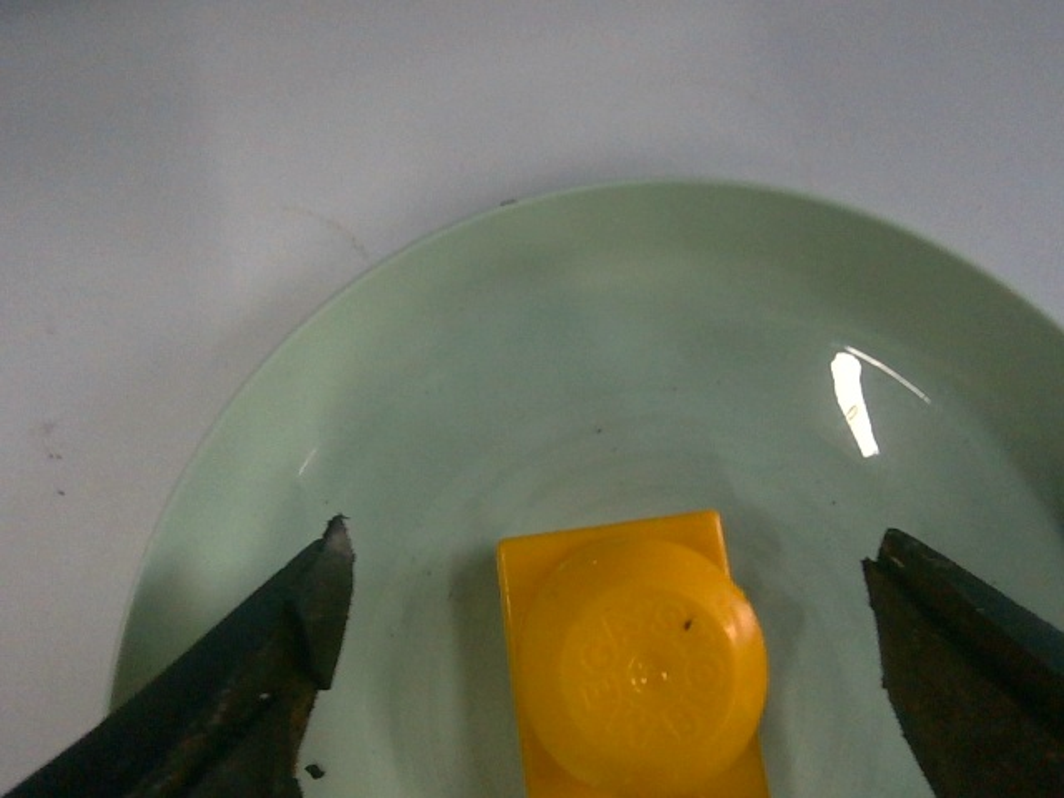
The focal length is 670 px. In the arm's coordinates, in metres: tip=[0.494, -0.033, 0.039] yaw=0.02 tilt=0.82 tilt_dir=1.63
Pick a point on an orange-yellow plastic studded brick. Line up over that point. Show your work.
Orange-yellow plastic studded brick: pixel (635, 664)
Going straight down, the gripper lands at: (606, 563)
Error right in the image ≈ 0.003 m
Error up in the image ≈ -0.013 m
Image right, in the arm's axes = (cos(yaw), sin(yaw)) = (cos(0.02), sin(0.02)) = (1.000, 0.020)
Image up, in the arm's axes = (-sin(yaw), cos(yaw)) = (-0.020, 1.000)
Move = error right × image right + error up × image up = 0.003 × (1.000, 0.020) + (-0.013) × (-0.020, 1.000) = (0.003, -0.013) m
Goal = tip + move = (0.494, -0.033) + (0.003, -0.013) = (0.497, -0.046) m
Distance to move = √(0.003² + (-0.013)²) = 0.013 m
Lined up before moving (within 0.02 m)? 0.013 < 0.02, so yes
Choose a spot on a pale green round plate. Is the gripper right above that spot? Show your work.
Pale green round plate: pixel (665, 368)
Going straight down, the gripper lands at: (606, 563)
Error right in the image ≈ 0.014 m
Error up in the image ≈ 0.039 m
Image right, in the arm's axes = (cos(yaw), sin(yaw)) = (cos(0.02), sin(0.02)) = (1.000, 0.020)
Image up, in the arm's axes = (-sin(yaw), cos(yaw)) = (-0.020, 1.000)
Move = error right × image right + error up × image up = 0.014 × (1.000, 0.020) + 0.039 × (-0.020, 1.000) = (0.013, 0.039) m
Goal = tip + move = (0.494, -0.033) + (0.013, 0.039) = (0.507, 0.006) m
Distance to move = √(0.013² + 0.039²) = 0.041 m
Lined up (within 0.02 m)? 0.041 ≥ 0.02, so no
